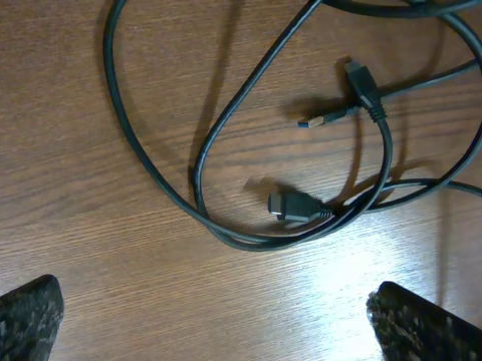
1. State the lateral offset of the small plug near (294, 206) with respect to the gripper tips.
Right by 4.8 cm.
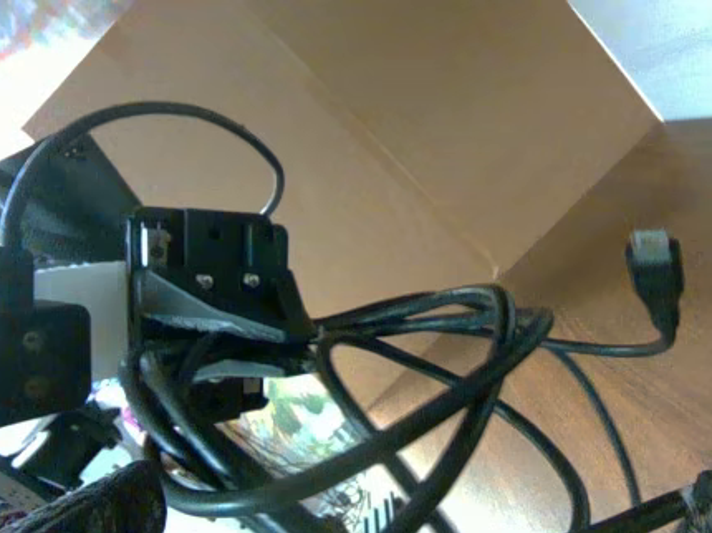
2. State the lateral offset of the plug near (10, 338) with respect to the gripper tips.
Left by 15.0 cm.
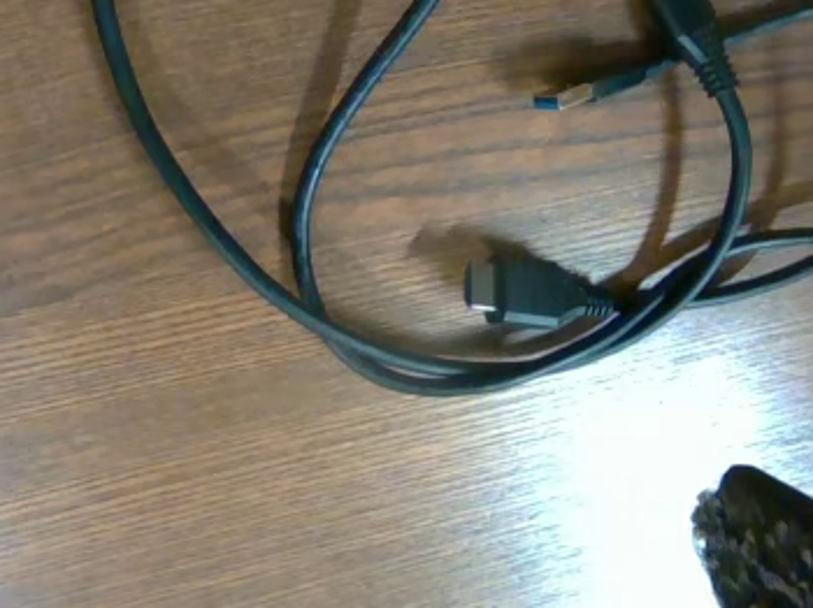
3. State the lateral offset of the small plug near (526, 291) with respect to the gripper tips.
Right by 4.8 cm.
